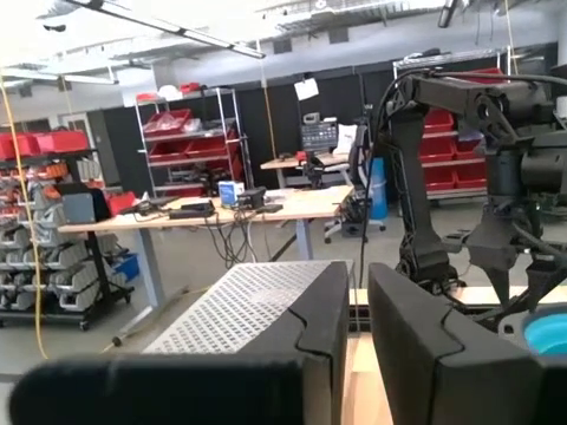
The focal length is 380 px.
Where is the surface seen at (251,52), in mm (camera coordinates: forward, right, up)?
(4774, -386, 1968)

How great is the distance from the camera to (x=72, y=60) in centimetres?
498.4

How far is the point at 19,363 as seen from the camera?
8.261 feet

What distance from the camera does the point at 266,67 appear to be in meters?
4.770

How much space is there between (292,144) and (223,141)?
0.825 metres

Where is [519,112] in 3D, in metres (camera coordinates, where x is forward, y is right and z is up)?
(0.401, 0.264, 0.112)

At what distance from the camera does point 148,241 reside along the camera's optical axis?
283.8 centimetres

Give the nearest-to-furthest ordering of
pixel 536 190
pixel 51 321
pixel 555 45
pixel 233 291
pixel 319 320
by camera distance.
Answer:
pixel 319 320 < pixel 536 190 < pixel 233 291 < pixel 51 321 < pixel 555 45

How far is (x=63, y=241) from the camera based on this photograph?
2714mm

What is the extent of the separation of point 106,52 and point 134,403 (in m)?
5.719

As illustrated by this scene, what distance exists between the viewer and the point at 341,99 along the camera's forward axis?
4.273 metres

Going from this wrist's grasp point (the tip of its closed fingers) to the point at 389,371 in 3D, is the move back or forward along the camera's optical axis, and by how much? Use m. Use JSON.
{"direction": "back", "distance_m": 0.025}

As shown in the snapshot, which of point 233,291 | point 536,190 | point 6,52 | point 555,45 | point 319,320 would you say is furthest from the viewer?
point 6,52

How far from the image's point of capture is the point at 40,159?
103.69 inches

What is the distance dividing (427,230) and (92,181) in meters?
2.731

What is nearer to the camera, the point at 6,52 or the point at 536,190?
the point at 536,190

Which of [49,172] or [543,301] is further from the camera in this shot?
[49,172]

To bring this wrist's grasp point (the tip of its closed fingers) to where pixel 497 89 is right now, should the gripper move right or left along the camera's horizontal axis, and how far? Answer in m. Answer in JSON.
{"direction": "right", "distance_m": 0.220}

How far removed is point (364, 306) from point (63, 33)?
17.310 ft

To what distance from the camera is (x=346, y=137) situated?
3.785 meters

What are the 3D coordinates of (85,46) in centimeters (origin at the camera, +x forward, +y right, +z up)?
(481.2, -233.8, 197.8)

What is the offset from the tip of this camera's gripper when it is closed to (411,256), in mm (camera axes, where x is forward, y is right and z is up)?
(541, 203, -58)

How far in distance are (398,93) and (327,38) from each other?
14.436ft

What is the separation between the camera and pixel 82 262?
285.0 centimetres

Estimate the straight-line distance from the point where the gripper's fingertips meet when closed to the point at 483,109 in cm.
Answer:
40.4

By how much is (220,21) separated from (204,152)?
1.564 m
